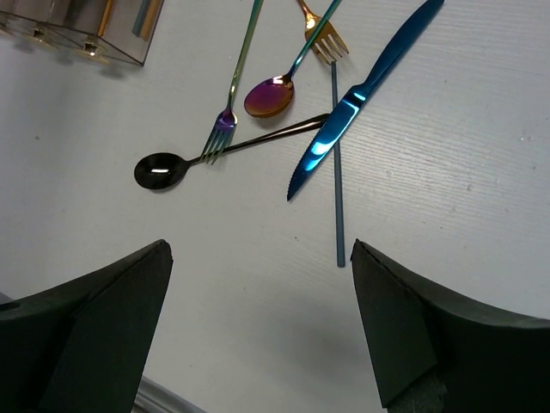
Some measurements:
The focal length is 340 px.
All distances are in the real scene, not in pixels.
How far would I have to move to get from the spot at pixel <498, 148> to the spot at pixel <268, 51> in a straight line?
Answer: 0.224 m.
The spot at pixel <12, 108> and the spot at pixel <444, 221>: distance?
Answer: 0.536 m.
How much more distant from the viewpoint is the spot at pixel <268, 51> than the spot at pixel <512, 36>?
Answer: 0.064 m.
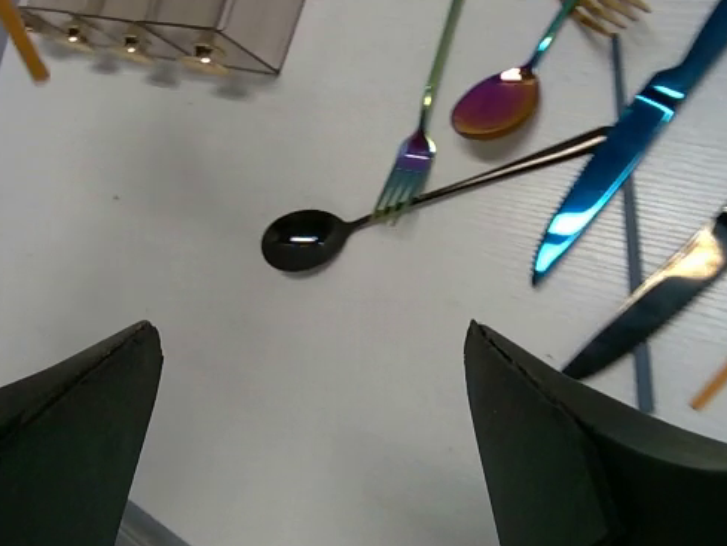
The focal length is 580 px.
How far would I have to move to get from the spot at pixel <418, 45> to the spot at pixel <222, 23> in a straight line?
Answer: 0.122 m.
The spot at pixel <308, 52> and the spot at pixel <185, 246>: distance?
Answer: 0.164 m.
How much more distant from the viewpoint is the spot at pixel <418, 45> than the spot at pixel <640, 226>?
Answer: 0.073 m.
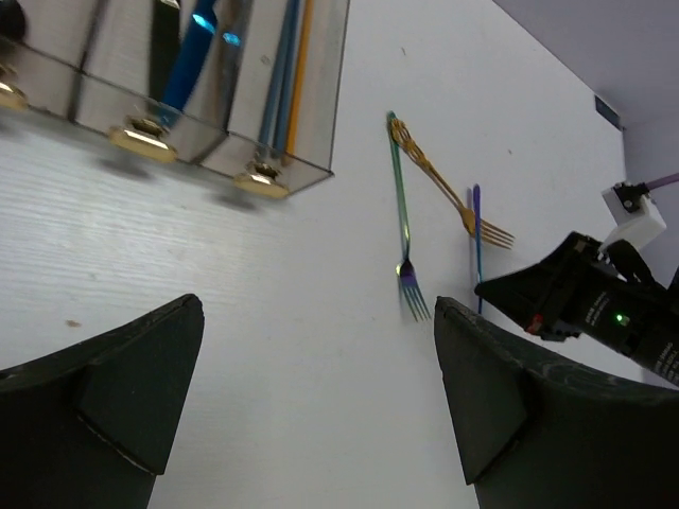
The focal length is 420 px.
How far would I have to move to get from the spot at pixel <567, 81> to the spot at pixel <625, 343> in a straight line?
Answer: 0.534 m.
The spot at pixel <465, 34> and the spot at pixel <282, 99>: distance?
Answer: 0.314 m.
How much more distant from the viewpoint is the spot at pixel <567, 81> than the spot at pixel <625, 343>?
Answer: 0.358 m.
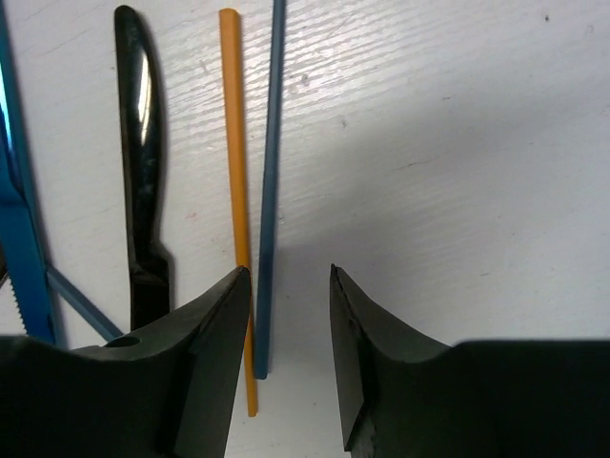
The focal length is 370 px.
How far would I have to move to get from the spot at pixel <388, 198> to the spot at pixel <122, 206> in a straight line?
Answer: 0.119 m.
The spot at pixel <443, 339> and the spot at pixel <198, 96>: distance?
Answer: 0.154 m.
